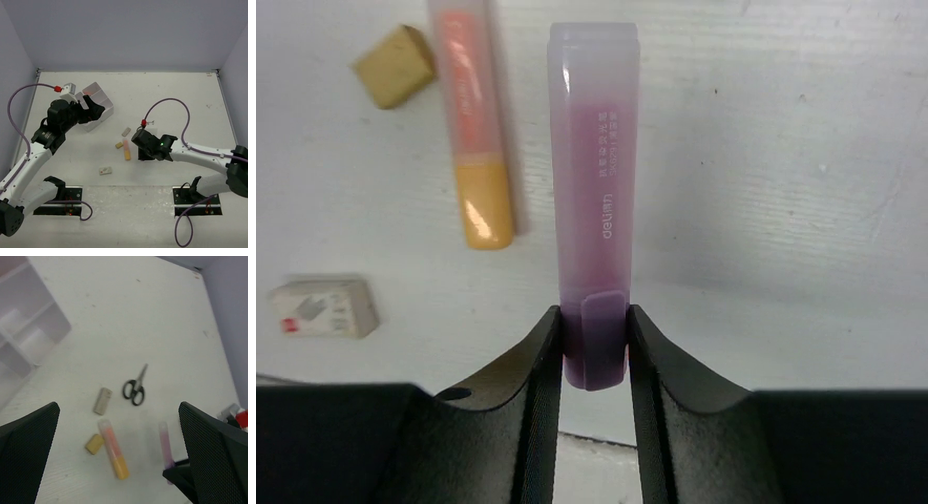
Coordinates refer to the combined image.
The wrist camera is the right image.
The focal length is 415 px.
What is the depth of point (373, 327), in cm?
24.0
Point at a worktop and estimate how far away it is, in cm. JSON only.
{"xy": [780, 158], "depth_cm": 17.6}
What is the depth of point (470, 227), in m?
0.194
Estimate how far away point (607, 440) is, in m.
0.246
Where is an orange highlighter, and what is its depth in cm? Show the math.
Position in the image: (474, 135)
Edges: (449, 126), (500, 120)
Size in the image = √((500 − 449)² + (126 − 120)²) = 51 px
Physical size ≈ 2.3 cm
Distance from the camera = focal length × physical size ÷ size in the image = 415 × 2.3 ÷ 51 = 18.7 cm
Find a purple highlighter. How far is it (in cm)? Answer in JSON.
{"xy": [594, 158], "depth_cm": 10.8}
